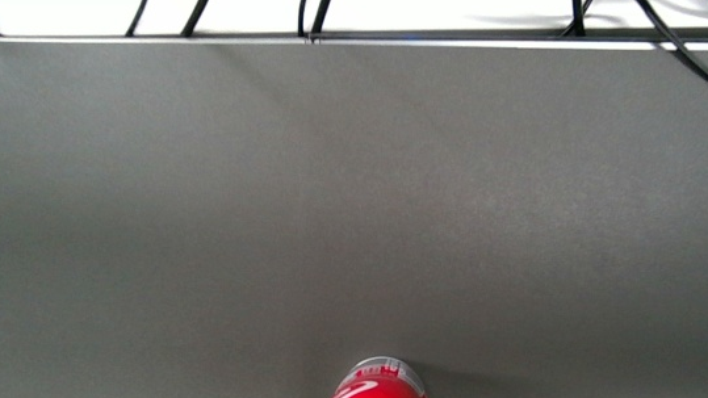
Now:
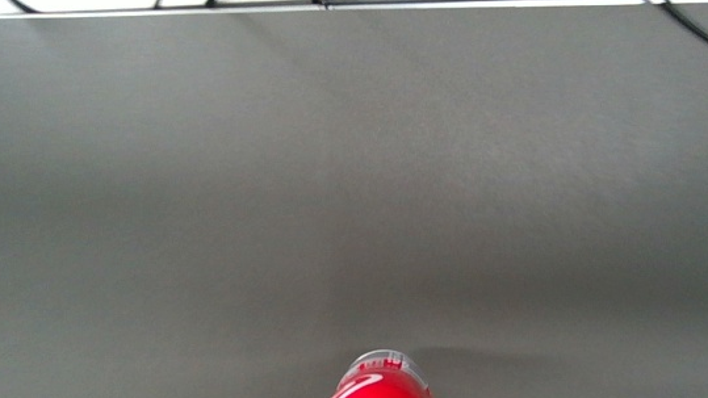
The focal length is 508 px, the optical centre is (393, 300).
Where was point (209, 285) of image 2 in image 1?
[169, 337]
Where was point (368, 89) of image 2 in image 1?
[354, 129]
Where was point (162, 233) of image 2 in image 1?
[120, 276]
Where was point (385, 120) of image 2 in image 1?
[371, 162]
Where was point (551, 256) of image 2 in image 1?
[550, 318]
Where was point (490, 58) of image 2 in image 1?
[488, 100]
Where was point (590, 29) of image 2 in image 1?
[597, 74]
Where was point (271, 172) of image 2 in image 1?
[243, 215]
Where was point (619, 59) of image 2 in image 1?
[628, 107]
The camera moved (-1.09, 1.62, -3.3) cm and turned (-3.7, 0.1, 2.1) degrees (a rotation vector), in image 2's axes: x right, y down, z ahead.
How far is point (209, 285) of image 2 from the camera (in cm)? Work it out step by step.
Match in image 1: (169, 337)
Lens distortion: small
With the camera's turn undone = (169, 337) rotated by (3.7, -0.1, -2.1) degrees = (170, 312)
Shift in x = 170 - 209 = -39 px
Pixels from centre = 170 - 393 = -223 px
Depth = (focal length · move right - pixels from centre · move ahead) / shift = (508 · (-1.09) - (-223) · (-3.3)) / (-39) = (-553.72 - 735.9) / (-39) = -1289.62 / (-39) = 33.1 cm
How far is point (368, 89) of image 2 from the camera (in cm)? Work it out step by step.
Match in image 1: (354, 129)
Lens distortion: small
With the camera's turn undone = (354, 129) rotated by (3.7, -0.1, -2.1) degrees = (345, 93)
Shift in x = 345 - 368 = -23 px
Pixels from centre = 345 - 393 = -48 px
Depth = (focal length · move right - pixels from centre · move ahead) / shift = (508 · (-1.09) - (-48) · (-3.3)) / (-23) = (-553.72 - 158.4) / (-23) = -712.12 / (-23) = 31.0 cm
